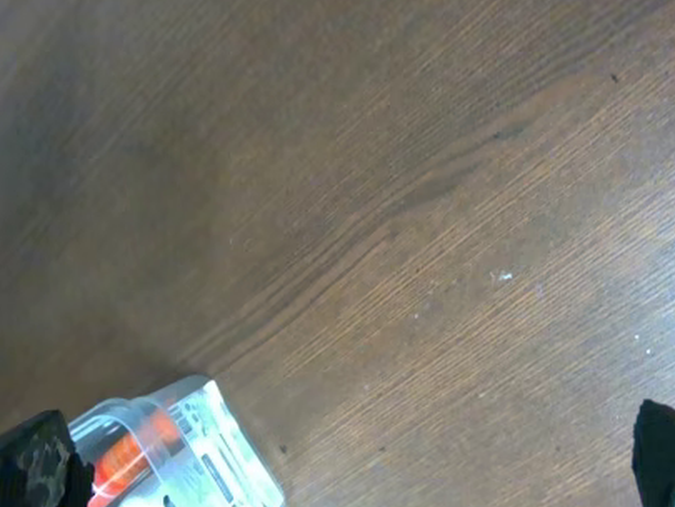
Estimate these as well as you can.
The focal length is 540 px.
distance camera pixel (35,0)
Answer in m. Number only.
0.386
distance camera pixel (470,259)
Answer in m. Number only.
0.322
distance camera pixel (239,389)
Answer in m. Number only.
0.367
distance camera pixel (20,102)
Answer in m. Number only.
0.396
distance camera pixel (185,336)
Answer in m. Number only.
0.375
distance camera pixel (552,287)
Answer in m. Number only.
0.311
